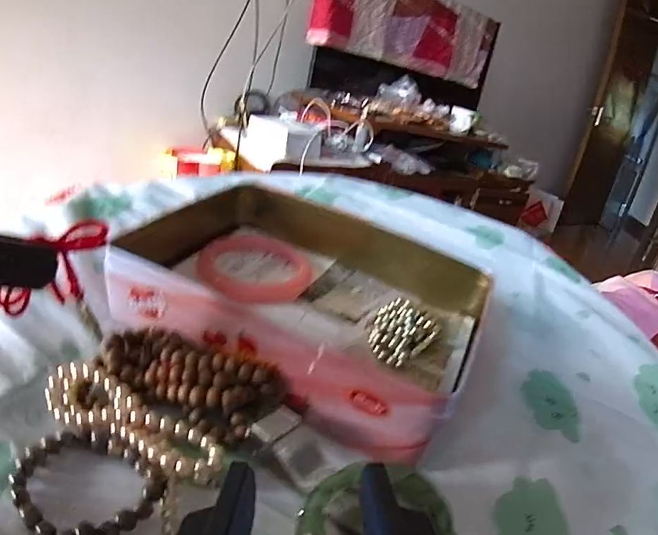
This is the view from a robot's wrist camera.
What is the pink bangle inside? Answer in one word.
Tin
Is the spot at pixel column 288, row 442 less than 30 cm from the camera? Return a boolean.
True
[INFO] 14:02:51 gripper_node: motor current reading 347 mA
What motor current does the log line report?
The log line reports a motor current of 347 mA.
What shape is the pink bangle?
A round ring
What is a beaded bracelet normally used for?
It is worn around the wrist as jewellery.
